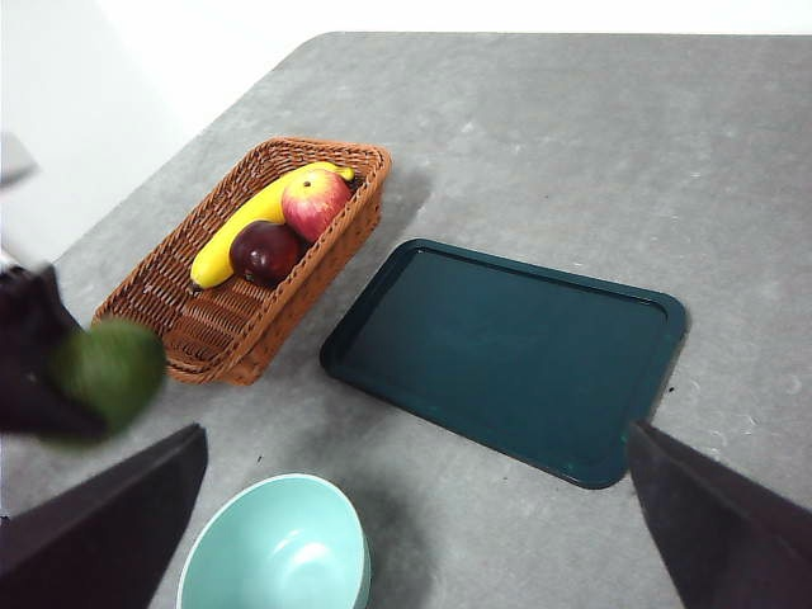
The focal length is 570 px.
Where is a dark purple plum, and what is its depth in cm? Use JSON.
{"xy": [264, 250], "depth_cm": 52.7}
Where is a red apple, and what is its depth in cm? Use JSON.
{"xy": [315, 202], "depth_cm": 53.6}
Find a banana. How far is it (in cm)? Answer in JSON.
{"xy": [220, 250], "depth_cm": 56.3}
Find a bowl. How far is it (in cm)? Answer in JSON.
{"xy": [272, 546], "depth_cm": 38.9}
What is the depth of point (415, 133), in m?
0.70
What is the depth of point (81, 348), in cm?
28.2
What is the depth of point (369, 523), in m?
0.40
